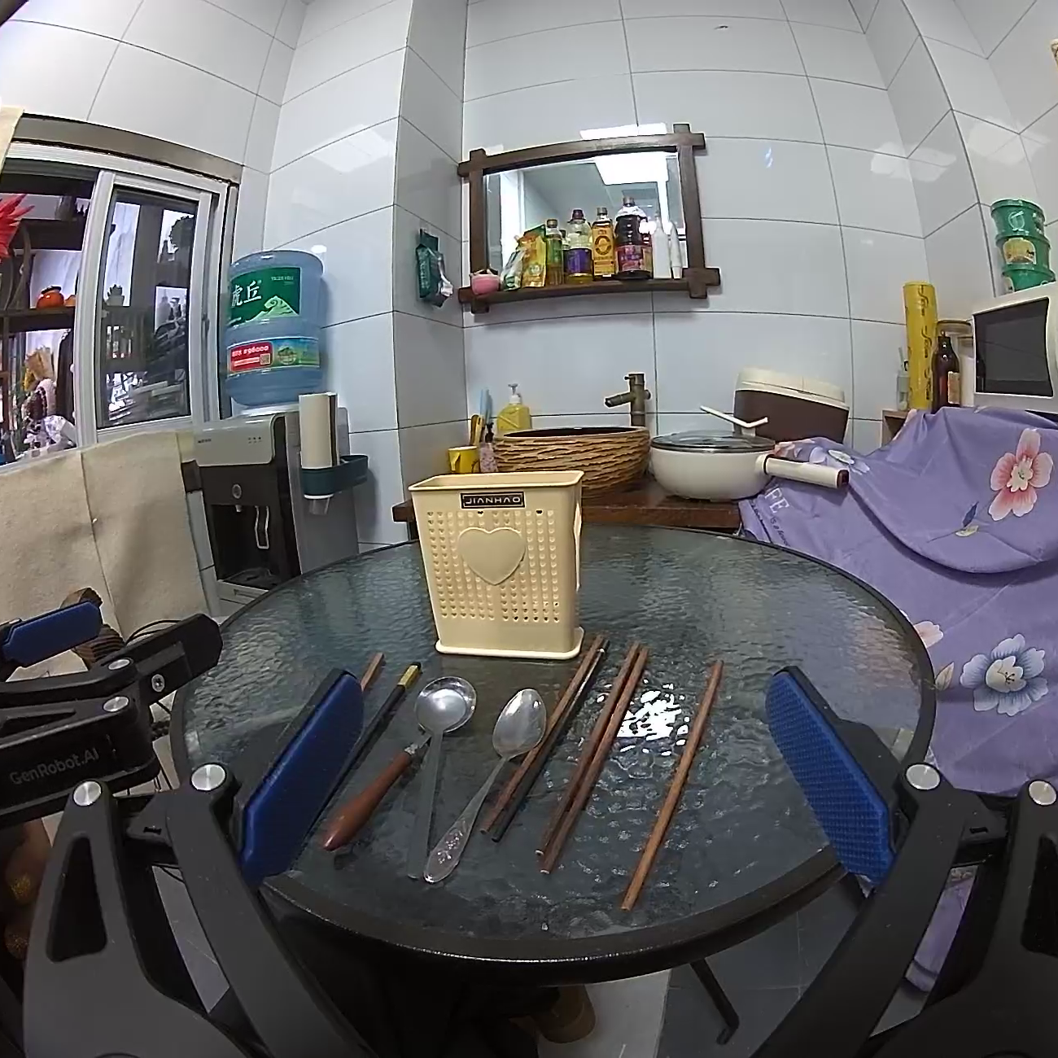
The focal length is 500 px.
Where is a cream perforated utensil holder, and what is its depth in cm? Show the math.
Pixel: (501, 538)
Edge pixels: (424, 565), (578, 565)
Span in pixels = 578 − 424 = 154 px
Actual span ≈ 13.5 cm
Distance from the camera = focal length × actual span ÷ span in pixels = 500 × 13.5 ÷ 154 = 43.8 cm
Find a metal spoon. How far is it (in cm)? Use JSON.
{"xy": [519, 729], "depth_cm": 31.0}
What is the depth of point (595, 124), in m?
1.22
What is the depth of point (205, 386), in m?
1.09
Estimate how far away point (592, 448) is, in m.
1.08
